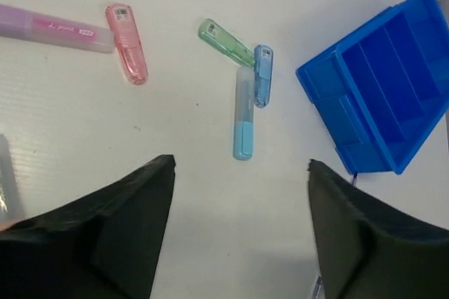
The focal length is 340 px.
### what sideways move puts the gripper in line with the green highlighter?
Left: 4.5 centimeters

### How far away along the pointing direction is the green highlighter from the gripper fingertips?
About 27.2 centimeters

